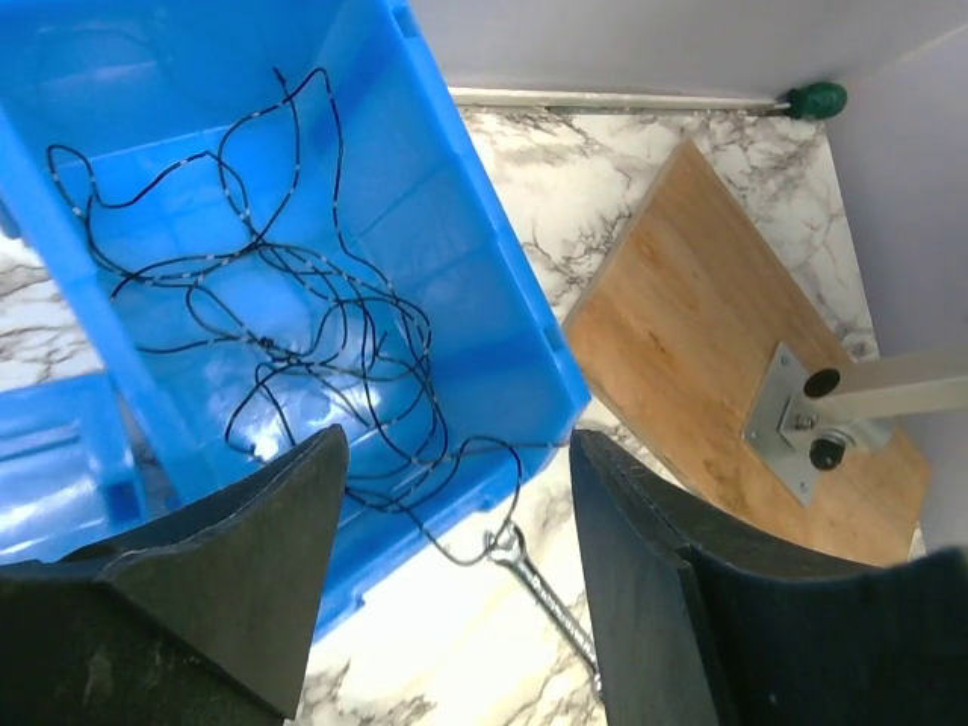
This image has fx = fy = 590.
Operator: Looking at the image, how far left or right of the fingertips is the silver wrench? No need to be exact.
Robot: right 2 centimeters
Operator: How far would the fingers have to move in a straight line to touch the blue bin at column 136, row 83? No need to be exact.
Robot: 19 centimeters
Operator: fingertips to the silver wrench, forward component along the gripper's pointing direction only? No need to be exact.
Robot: 6 centimeters
